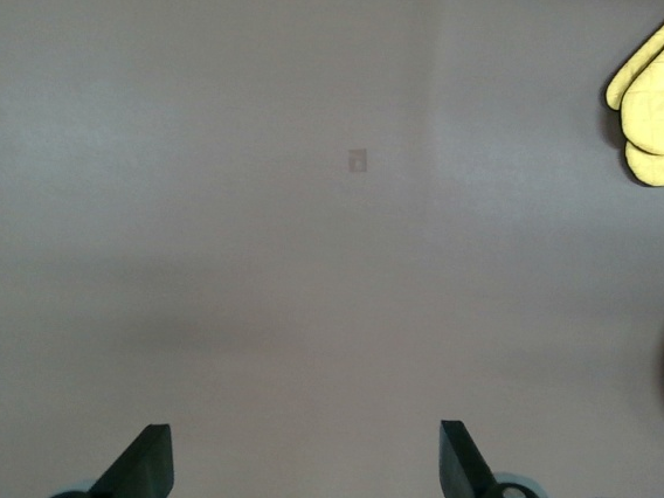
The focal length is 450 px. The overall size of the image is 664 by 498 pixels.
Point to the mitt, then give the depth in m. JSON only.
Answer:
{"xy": [661, 103], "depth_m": 0.551}

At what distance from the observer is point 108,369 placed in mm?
621

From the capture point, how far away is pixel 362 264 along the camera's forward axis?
1.981 feet

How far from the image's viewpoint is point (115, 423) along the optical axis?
2.062 ft

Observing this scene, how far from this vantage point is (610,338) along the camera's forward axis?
61.1 cm

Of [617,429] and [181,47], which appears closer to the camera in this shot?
[181,47]

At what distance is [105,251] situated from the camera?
1.989 feet

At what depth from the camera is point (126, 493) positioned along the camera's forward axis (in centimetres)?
11.7

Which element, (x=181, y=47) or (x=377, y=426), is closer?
(x=181, y=47)

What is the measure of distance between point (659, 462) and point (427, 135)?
1.862ft

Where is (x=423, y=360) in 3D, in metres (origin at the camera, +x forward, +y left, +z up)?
(0.616, -0.126, -0.153)

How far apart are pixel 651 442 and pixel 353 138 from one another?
59.6 cm

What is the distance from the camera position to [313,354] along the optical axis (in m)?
0.616

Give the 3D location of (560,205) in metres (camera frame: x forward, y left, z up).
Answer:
(0.595, -0.302, 0.058)

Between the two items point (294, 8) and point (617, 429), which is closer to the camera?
point (294, 8)

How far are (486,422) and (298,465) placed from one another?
272 millimetres

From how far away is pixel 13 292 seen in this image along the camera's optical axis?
0.612 metres

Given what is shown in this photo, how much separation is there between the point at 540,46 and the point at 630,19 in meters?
0.116
